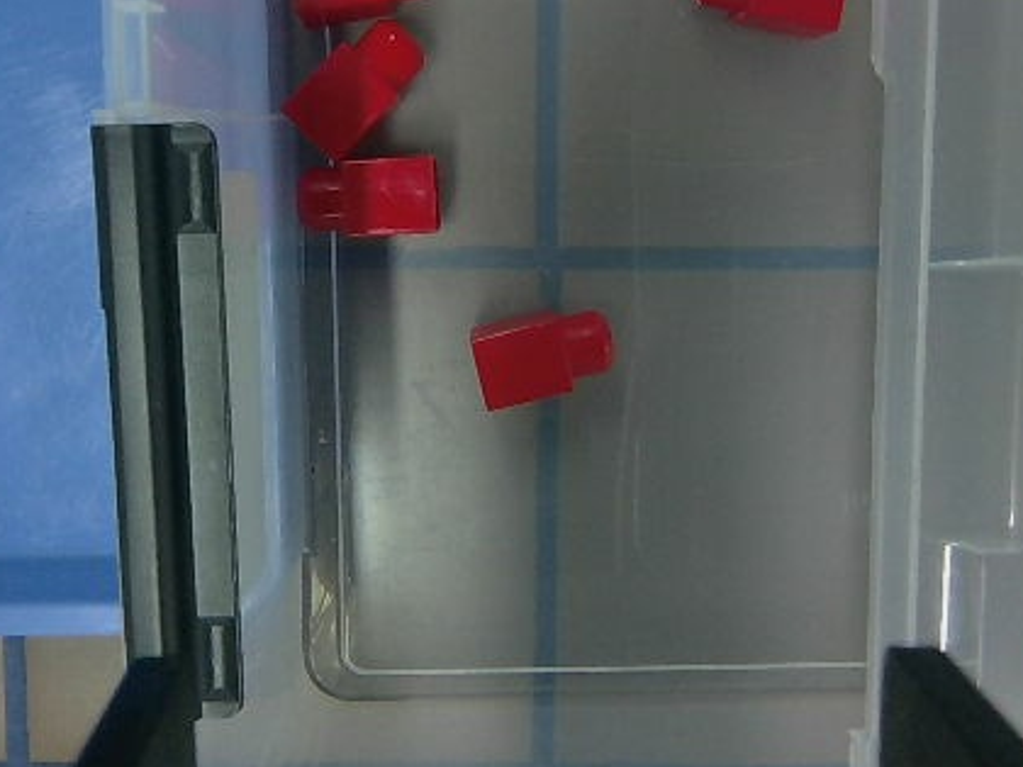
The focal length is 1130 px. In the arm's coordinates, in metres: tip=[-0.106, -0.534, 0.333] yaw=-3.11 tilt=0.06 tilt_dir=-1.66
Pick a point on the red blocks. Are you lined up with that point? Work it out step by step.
Red blocks: at (539, 356)
Where the gripper would land: (474, 370)
Error right in the image ≈ 0.025 m
Error up in the image ≈ 0.005 m
Image right, in the arm's axes = (cos(yaw), sin(yaw)) = (cos(-3.11), sin(-3.11)) = (-1.000, -0.032)
Image up, in the arm's axes = (-sin(yaw), cos(yaw)) = (0.032, -1.000)
Move = error right * image right + error up * image up = 0.025 * (-1.000, -0.032) + 0.005 * (0.032, -1.000) = (-0.025, -0.006) m
New position = tip + move = (-0.106, -0.534) + (-0.025, -0.006) = (-0.131, -0.540) m
Distance to move = sqrt((-0.025)^2 + (-0.006)^2) = 0.026 m
Lined up (within 0.02 m)? 0.026 >= 0.02, so no
